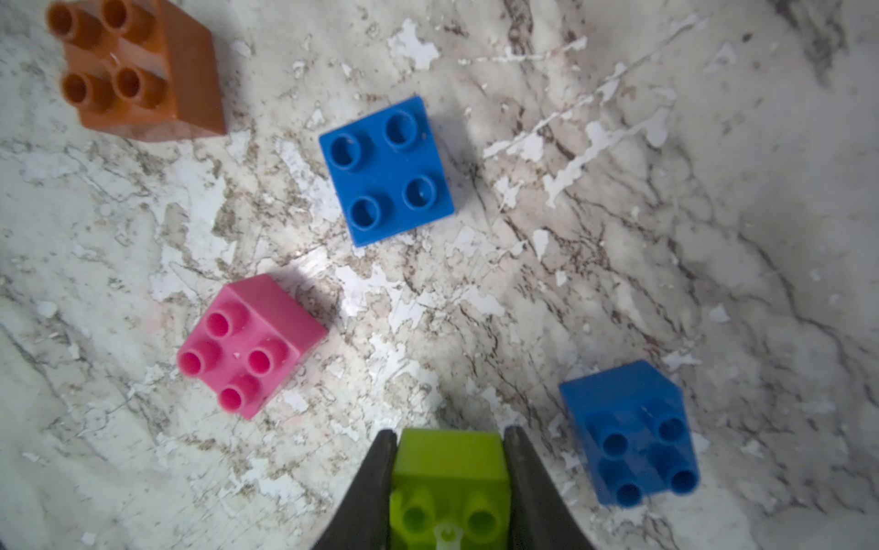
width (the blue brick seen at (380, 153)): 31 millimetres
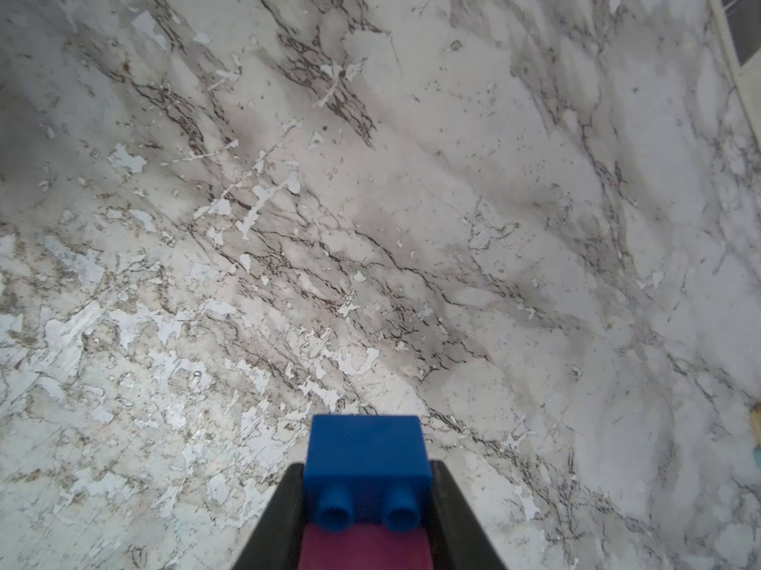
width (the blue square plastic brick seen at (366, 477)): 30 millimetres
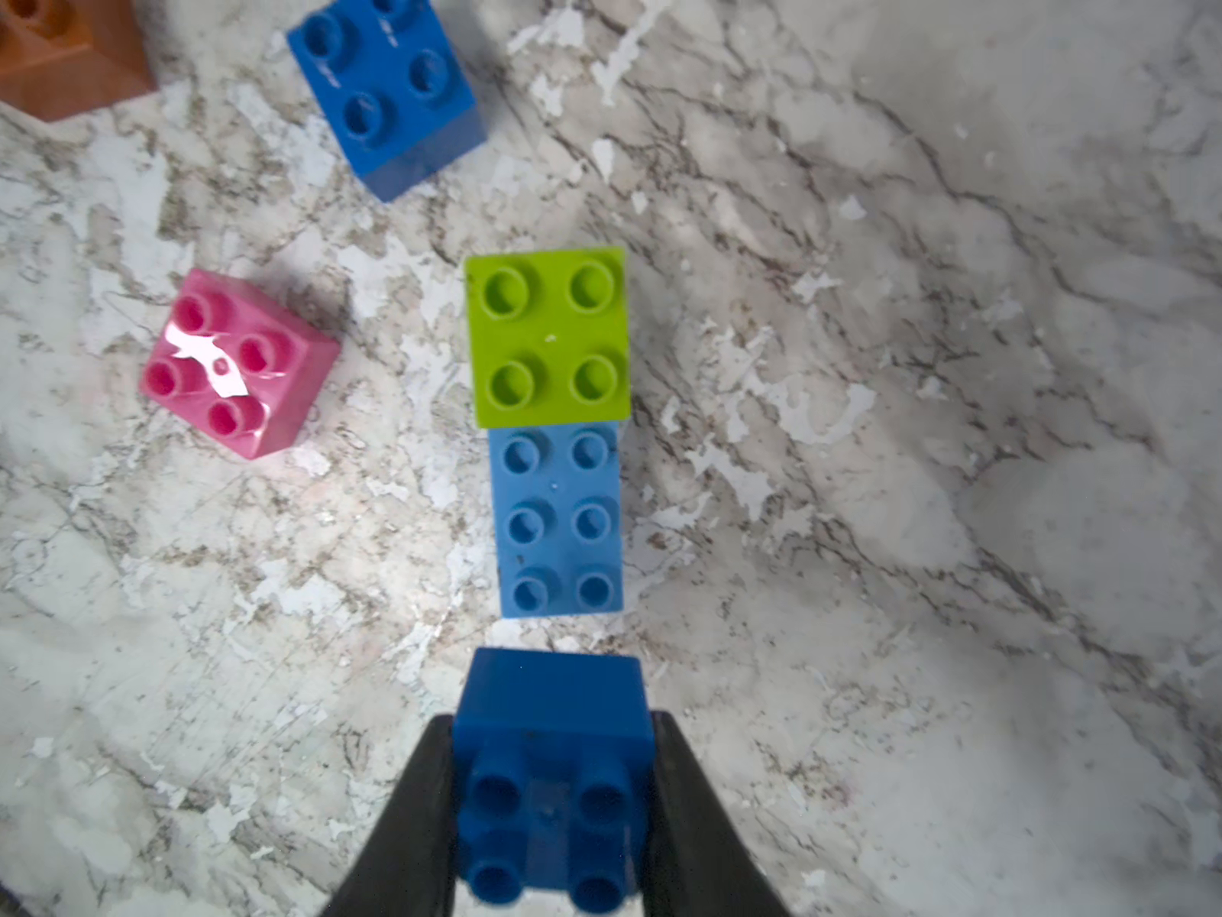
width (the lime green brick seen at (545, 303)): 33 millimetres
